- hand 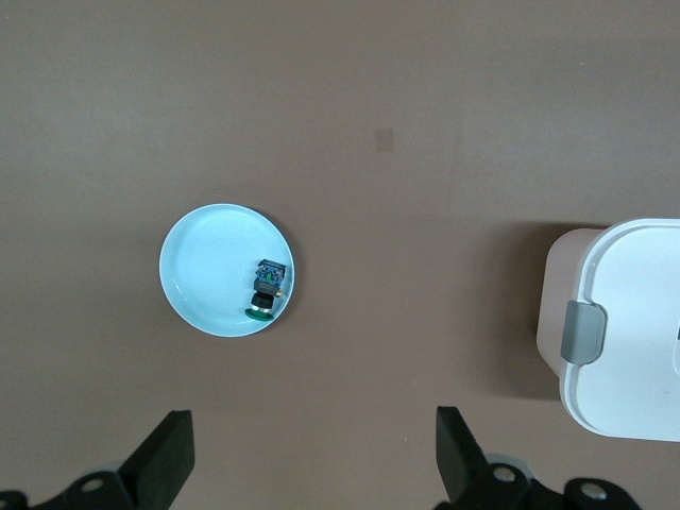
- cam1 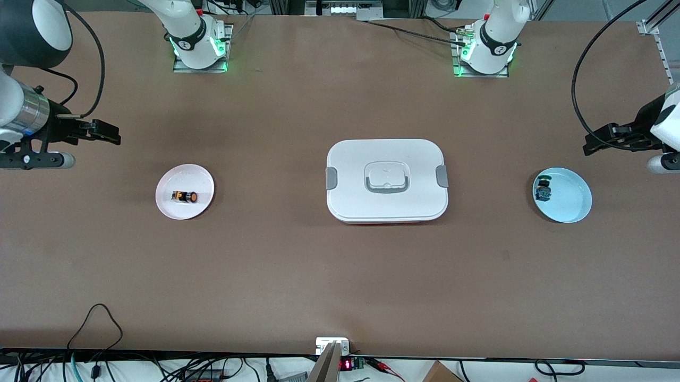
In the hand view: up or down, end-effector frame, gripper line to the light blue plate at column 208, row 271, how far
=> From the hand camera's perspective, the light blue plate at column 208, row 271 is offset from the gripper centerline by 10 mm up.
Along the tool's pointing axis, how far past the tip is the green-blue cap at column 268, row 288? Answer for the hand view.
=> Along where the gripper points, the separation between its tips and the green-blue cap at column 268, row 288 is 382 mm.
